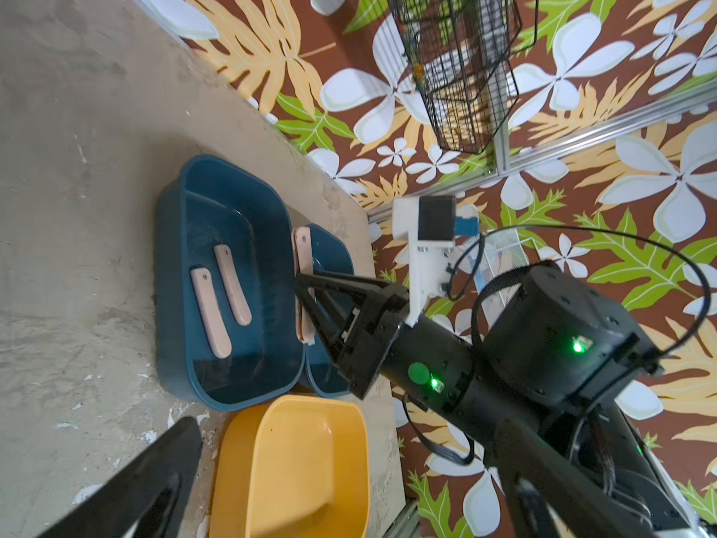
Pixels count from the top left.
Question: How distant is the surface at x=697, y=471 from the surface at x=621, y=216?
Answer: roughly 0.464m

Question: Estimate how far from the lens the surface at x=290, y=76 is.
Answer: roughly 0.510m

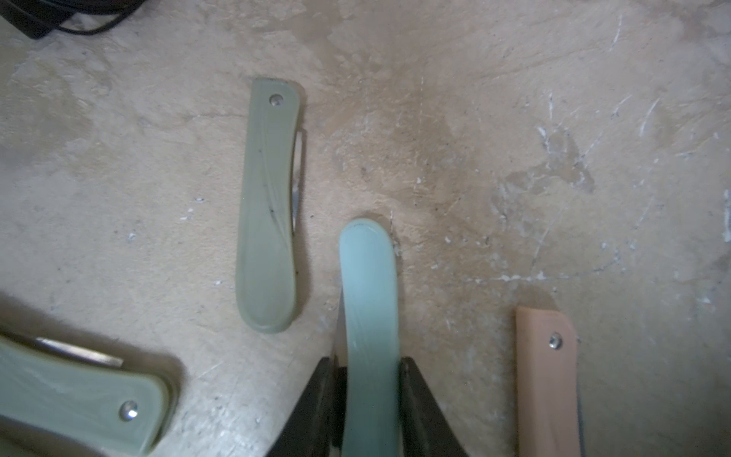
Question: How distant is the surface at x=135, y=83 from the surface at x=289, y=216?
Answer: roughly 0.097m

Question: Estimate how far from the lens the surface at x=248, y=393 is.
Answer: roughly 0.096m

